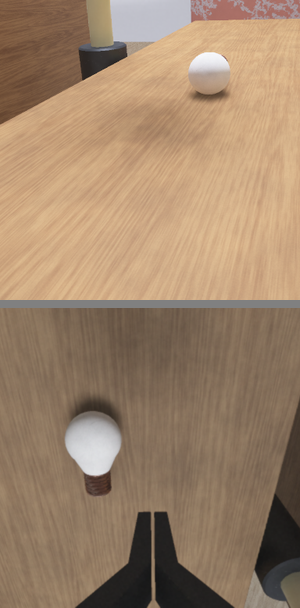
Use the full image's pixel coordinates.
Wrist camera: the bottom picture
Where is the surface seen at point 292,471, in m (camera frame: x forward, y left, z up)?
(0.854, -0.444, -0.043)

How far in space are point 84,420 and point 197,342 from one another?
11.7 cm

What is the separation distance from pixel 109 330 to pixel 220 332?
94mm

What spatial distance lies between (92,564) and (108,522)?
0.253ft

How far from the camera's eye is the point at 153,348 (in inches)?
9.40

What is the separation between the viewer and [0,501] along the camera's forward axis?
0.312 meters

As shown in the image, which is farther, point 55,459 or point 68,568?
point 68,568

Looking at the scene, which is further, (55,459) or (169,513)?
(169,513)

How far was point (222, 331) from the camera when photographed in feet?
0.767

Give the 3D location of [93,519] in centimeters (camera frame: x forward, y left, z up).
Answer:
(33.0, 6.7, -7.4)

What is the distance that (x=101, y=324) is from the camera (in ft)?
0.749

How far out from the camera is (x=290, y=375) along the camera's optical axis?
0.254 metres

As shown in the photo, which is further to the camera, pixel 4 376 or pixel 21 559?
pixel 21 559

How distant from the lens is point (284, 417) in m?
0.274

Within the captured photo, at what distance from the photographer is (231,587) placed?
0.402 metres

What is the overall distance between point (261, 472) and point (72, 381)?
0.717 ft

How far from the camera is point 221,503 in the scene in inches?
12.79
